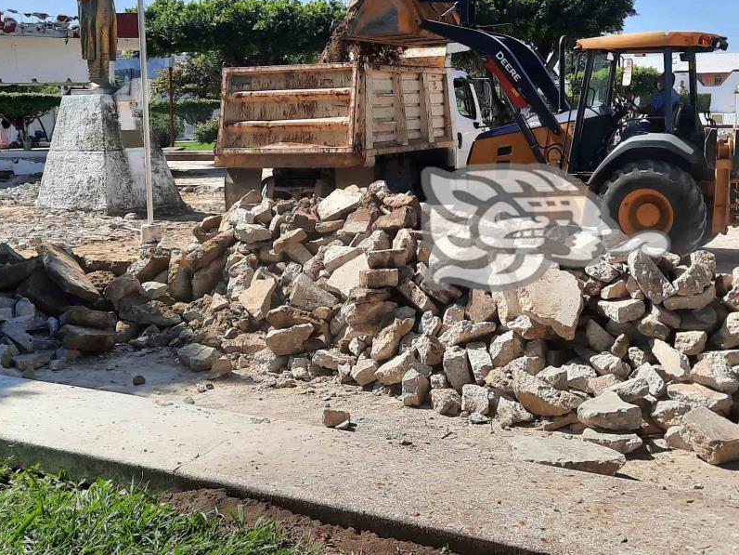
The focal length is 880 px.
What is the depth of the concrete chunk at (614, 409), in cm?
481.2
